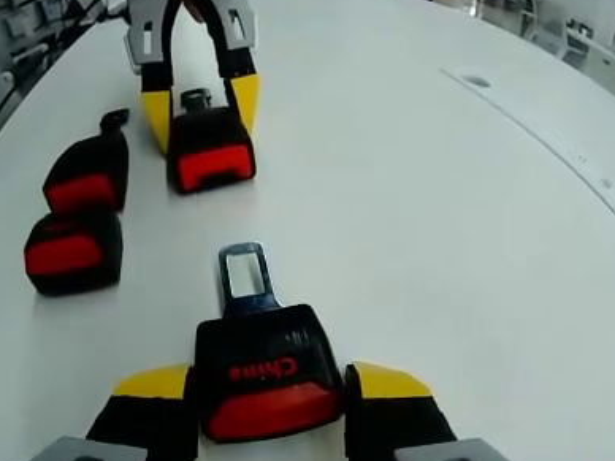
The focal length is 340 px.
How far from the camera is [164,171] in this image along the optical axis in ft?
0.692

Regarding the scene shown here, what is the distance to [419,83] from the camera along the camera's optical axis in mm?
345

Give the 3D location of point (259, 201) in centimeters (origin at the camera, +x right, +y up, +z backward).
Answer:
(-2.8, 1.7, -19.4)

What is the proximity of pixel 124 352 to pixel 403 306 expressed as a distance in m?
0.127

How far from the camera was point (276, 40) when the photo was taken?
1.471ft

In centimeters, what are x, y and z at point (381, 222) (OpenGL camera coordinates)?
(4.2, 0.4, -18.6)

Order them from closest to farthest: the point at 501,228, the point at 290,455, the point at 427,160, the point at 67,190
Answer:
the point at 290,455, the point at 67,190, the point at 501,228, the point at 427,160

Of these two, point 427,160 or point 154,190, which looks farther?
point 427,160

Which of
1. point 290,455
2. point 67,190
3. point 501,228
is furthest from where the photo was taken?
point 501,228

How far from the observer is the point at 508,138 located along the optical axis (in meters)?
0.272

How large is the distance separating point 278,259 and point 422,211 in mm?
93

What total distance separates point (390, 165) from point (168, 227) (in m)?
0.150

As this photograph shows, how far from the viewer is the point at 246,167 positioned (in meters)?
0.196

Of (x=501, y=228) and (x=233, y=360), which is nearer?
(x=233, y=360)

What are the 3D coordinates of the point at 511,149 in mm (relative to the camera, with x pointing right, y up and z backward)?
(188, 70, -258)

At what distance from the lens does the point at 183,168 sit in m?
0.181

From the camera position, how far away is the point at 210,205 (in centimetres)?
19.0

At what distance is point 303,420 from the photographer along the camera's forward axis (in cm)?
9.7

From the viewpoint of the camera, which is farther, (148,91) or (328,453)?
(148,91)

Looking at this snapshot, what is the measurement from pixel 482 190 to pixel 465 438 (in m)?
0.164

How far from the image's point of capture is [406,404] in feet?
0.269

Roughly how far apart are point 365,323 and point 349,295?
1.6 cm

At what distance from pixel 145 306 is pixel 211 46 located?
432 mm
